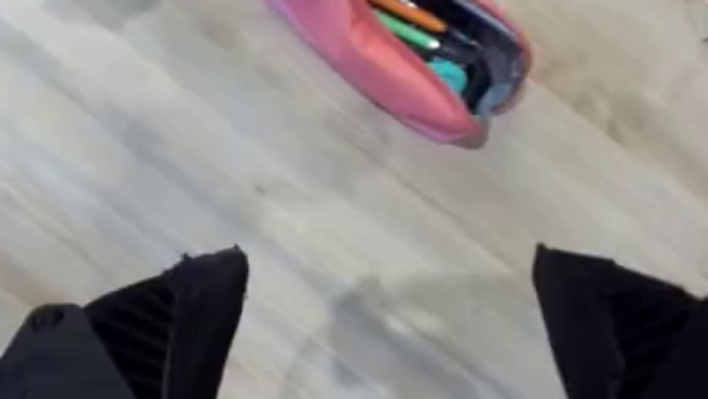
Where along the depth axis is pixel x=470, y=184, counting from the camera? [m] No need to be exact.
0.51 meters
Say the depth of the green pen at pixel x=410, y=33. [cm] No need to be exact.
48 centimeters
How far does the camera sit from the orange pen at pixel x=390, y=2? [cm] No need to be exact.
48 centimeters
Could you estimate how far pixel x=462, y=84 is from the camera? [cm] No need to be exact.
48 centimeters
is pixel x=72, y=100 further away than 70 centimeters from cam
no
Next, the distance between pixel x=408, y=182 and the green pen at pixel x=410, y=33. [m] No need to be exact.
0.12 meters
